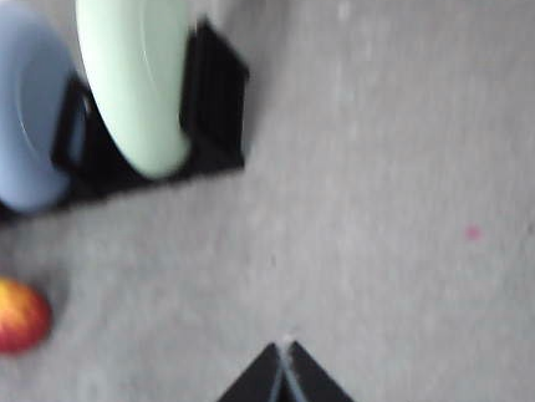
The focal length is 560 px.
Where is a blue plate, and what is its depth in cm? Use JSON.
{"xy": [13, 106], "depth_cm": 46.4}
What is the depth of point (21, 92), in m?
0.476
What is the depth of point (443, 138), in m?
0.430
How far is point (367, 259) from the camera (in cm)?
42.7
